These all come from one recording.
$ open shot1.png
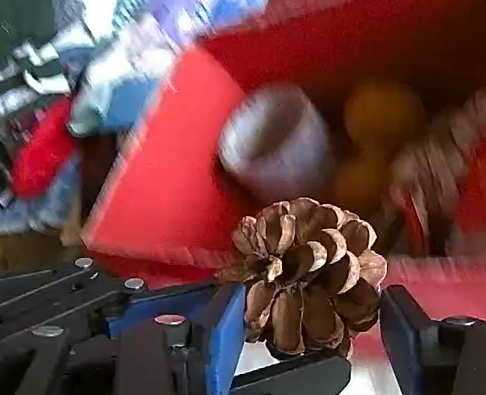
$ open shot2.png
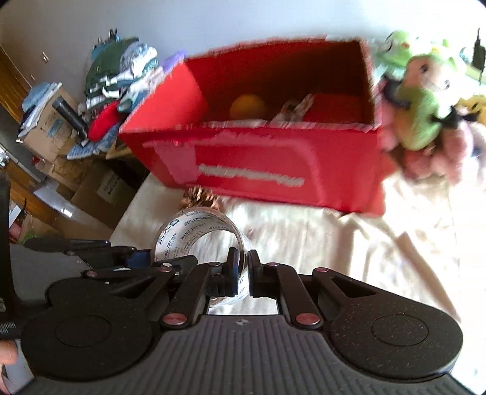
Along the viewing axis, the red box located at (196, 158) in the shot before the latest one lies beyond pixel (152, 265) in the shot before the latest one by eleven centimetres.
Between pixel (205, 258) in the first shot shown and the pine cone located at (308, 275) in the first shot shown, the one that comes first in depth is the pine cone located at (308, 275) in the first shot shown.
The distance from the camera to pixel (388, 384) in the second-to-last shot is thirty-one centimetres.
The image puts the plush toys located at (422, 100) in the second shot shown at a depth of seventeen centimetres.
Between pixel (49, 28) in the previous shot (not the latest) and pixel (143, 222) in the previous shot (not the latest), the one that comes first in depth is pixel (143, 222) in the previous shot (not the latest).
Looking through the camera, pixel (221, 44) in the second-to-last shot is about forty-two centimetres away.
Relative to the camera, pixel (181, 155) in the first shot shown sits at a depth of forty-one centimetres.
